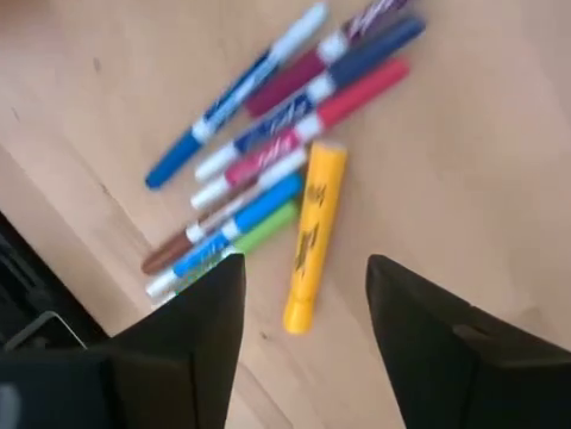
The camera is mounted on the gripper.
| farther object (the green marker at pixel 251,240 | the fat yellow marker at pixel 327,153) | the green marker |
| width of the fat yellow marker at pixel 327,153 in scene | 1.7 centimetres |
